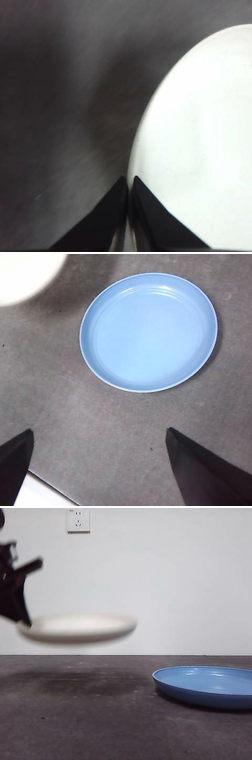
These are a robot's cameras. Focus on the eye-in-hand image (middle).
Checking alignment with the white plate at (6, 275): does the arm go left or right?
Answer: left
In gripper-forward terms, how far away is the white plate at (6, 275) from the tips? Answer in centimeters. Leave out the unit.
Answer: 37.8
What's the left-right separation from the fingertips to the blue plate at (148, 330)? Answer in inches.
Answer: right by 3.0
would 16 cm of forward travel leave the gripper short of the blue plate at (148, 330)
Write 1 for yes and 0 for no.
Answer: 1
